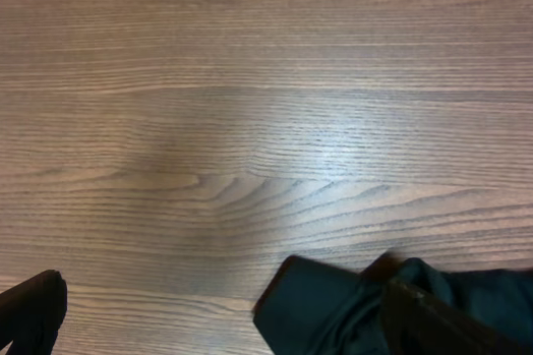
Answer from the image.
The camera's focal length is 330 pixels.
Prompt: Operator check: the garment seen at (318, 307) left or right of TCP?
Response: right

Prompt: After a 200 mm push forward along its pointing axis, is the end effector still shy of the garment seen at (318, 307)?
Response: no

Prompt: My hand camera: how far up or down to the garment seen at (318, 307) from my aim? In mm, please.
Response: 173 down

